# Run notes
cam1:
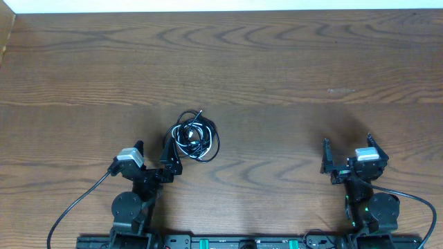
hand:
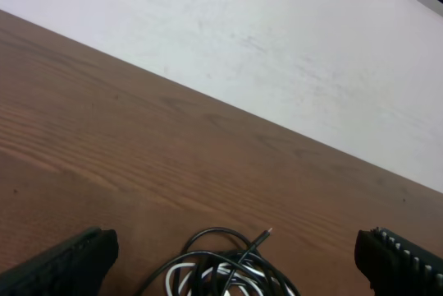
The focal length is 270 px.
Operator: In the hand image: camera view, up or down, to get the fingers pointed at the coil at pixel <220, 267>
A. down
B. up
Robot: A
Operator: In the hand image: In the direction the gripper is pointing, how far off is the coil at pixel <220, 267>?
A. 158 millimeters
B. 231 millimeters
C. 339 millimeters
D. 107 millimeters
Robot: D
